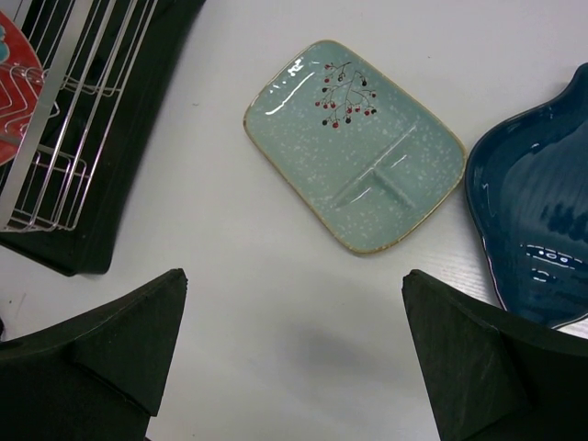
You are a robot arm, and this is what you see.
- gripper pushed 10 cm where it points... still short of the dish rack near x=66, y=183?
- Yes
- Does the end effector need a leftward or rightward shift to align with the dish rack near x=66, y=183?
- Left
